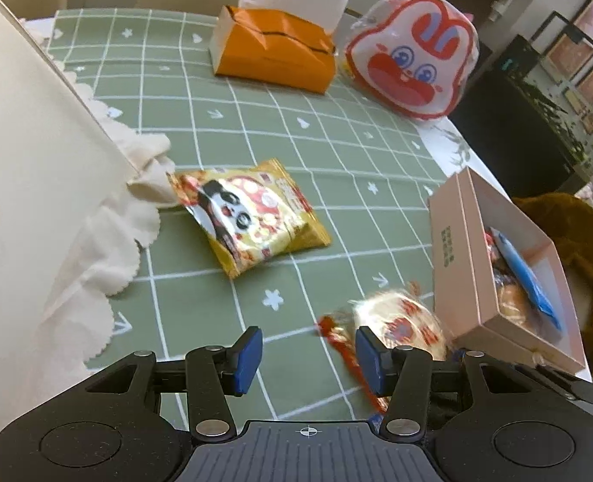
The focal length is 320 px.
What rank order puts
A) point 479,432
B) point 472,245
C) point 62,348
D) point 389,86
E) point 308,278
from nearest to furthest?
1. point 479,432
2. point 62,348
3. point 308,278
4. point 472,245
5. point 389,86

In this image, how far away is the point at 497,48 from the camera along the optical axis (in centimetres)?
162.6

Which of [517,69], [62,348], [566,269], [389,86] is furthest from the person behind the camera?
[517,69]

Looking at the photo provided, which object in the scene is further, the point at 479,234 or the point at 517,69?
the point at 517,69

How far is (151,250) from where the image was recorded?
19.0 cm

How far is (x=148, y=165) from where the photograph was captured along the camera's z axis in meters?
0.211

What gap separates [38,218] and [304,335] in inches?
6.75

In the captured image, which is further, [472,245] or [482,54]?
[482,54]

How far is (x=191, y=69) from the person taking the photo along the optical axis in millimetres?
324

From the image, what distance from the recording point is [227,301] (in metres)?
0.194

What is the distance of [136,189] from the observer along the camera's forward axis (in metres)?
0.201

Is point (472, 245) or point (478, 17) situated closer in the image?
point (472, 245)

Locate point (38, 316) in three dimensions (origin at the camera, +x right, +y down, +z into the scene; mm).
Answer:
(-129, 35, 120)

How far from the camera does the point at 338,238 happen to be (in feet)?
0.863

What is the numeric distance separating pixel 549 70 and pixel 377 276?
8.106ft

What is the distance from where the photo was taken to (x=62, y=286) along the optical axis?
139 mm

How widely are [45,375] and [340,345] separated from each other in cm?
18.1

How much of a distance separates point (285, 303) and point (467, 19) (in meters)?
0.507

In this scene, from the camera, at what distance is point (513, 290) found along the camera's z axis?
0.289 metres

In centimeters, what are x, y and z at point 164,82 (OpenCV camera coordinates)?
(-13.9, -16.7, 29.0)

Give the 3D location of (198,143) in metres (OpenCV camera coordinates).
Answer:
(-0.084, -0.084, 0.260)

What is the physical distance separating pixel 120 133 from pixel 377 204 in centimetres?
24.4

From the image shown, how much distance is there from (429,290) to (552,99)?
228.1 cm
